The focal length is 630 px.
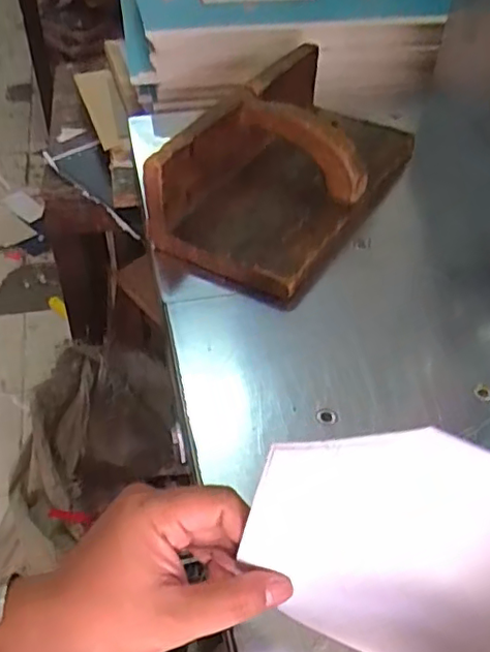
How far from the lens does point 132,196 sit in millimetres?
880

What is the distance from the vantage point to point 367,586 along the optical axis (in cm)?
30.5

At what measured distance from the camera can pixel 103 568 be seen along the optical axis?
1.030 feet

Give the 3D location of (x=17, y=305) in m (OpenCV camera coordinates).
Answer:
(-0.642, -0.058, 1.748)

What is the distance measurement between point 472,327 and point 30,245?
1430 mm

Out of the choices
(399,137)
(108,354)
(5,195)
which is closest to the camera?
(399,137)

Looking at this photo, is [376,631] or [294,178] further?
[294,178]

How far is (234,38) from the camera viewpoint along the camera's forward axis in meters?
0.824

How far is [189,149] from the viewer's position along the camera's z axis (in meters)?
0.600

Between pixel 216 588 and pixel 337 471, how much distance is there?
10.7 cm

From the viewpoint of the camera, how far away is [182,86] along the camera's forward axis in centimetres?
87.6

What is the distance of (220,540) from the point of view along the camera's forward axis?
1.099 feet

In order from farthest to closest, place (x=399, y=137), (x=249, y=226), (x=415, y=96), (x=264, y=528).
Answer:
(x=415, y=96)
(x=399, y=137)
(x=249, y=226)
(x=264, y=528)

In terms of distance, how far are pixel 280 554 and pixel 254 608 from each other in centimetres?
3.0

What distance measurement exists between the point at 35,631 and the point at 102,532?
6.1 centimetres

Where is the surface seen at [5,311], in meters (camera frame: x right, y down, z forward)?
(-0.675, -0.041, 1.747)

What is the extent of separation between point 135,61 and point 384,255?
1.775 ft

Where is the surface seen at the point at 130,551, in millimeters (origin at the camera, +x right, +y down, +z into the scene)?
(-59, 116, 313)

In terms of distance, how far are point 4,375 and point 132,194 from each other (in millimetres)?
953

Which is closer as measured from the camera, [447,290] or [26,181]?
[447,290]

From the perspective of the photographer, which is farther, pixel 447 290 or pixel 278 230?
pixel 447 290

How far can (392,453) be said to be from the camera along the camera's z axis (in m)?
0.238

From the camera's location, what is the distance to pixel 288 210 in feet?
2.103
